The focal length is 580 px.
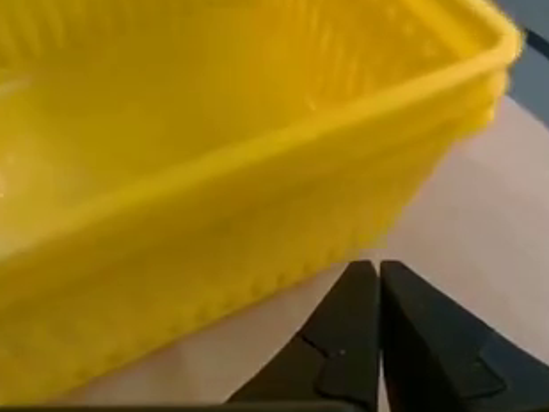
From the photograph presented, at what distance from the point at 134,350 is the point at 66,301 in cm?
3.8

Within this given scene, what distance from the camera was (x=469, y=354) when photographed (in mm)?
67

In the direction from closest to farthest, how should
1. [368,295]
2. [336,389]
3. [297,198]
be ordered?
[336,389], [368,295], [297,198]

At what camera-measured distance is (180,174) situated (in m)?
0.10

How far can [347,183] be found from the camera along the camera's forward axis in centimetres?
12.0

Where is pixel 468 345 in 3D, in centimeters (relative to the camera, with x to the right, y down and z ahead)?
(2.4, 1.7, 6.9)

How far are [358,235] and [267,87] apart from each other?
0.07 meters

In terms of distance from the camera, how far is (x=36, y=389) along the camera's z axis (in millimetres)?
133

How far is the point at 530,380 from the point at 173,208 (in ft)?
0.20

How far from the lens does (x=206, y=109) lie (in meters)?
0.19

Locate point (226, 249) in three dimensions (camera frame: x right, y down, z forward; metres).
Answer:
(-0.009, 0.009, 0.120)

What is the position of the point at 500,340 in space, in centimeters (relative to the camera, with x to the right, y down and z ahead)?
(2.8, 1.7, 7.1)

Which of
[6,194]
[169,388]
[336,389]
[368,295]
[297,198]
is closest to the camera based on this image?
[336,389]

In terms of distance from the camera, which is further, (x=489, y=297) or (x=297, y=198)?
(x=489, y=297)

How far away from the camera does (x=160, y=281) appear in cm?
11.7

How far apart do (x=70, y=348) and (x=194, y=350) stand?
0.03 metres

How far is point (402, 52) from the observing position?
5.66 inches

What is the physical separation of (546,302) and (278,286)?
0.07 m

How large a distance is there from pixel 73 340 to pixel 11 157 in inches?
3.45

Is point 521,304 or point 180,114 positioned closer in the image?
point 521,304

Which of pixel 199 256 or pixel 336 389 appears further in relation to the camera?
pixel 199 256

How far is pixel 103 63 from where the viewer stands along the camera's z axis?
207 mm

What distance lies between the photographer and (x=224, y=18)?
0.22 metres
